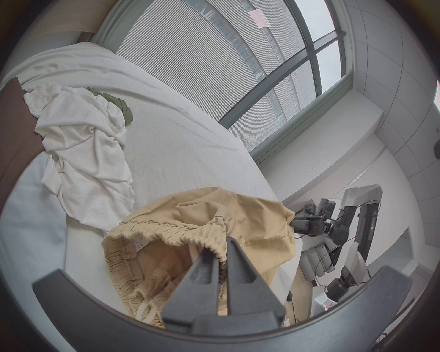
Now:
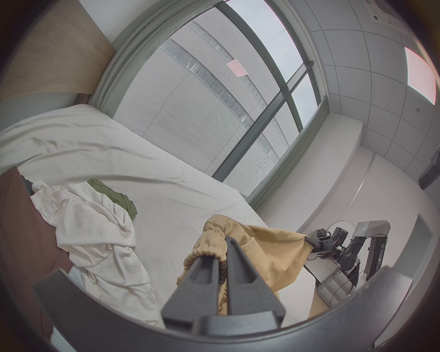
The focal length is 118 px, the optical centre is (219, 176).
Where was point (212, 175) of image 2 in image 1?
[218, 121]
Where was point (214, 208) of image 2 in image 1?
[216, 144]
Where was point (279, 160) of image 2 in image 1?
[287, 122]
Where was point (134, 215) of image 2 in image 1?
[129, 121]
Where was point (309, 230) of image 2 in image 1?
[302, 198]
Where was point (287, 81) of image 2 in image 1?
[314, 40]
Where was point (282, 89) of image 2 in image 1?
[307, 46]
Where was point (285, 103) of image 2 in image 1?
[307, 61]
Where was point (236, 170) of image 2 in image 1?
[243, 120]
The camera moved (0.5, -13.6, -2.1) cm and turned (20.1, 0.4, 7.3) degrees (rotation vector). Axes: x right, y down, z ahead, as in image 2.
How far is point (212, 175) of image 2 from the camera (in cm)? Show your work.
In image 1: (218, 121)
Lens distortion: small
Without the rotation = (218, 121) rotated by (-20.1, -0.4, -7.3) degrees = (213, 166)
Parallax in y = 166 − 175 = -9 px, too small to triangulate
Depth ≈ 156.8 cm
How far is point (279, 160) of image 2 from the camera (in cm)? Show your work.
In image 1: (287, 122)
Lens distortion: too large to triangulate
Depth ≈ 181.6 cm
